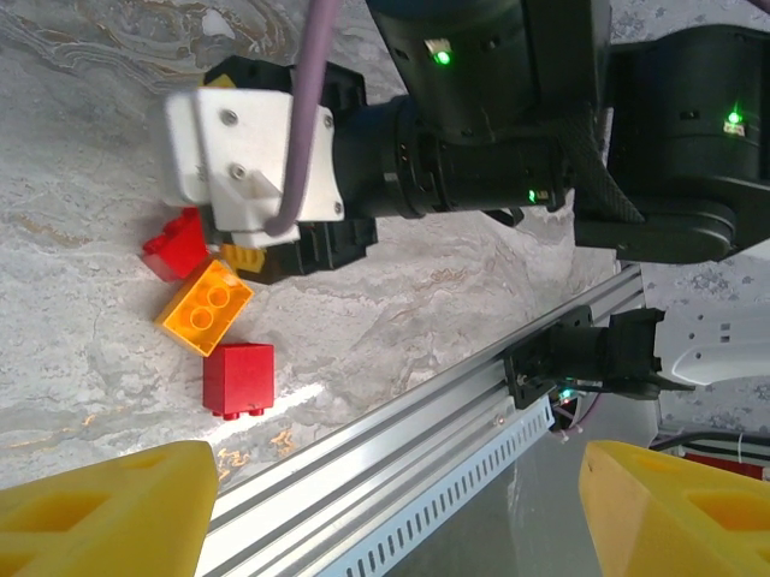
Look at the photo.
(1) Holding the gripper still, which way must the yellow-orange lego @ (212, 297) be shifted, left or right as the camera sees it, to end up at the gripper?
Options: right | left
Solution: right
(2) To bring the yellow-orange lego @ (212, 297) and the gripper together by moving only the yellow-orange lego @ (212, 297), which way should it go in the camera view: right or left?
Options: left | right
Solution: right
